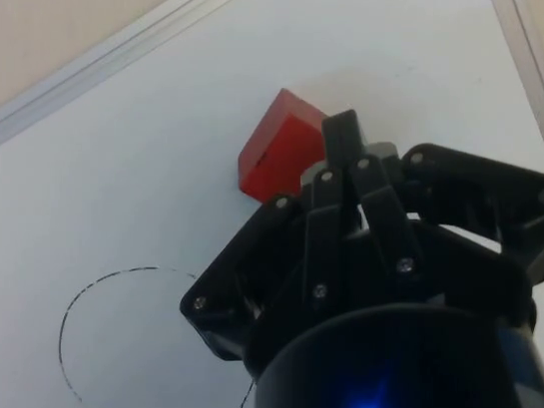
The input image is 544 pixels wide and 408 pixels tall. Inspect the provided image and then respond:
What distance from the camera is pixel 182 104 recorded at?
342mm

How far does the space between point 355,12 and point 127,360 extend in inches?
10.77

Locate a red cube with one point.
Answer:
(279, 155)

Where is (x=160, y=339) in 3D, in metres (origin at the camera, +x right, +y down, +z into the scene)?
(-0.077, 0.093, 0.415)

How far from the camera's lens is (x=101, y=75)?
33.6 cm

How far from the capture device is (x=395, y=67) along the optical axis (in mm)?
337

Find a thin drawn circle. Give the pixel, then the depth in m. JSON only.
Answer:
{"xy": [139, 349], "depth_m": 0.418}

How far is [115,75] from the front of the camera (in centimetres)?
33.6

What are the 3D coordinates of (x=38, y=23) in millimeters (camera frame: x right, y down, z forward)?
(-123, -95, 326)

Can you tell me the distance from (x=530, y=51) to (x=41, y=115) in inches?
10.77

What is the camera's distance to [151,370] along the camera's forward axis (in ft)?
1.402

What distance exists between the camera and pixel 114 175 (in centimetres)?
35.9

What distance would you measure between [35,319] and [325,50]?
255 millimetres

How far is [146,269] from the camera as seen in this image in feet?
1.275

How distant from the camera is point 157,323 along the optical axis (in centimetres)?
40.9
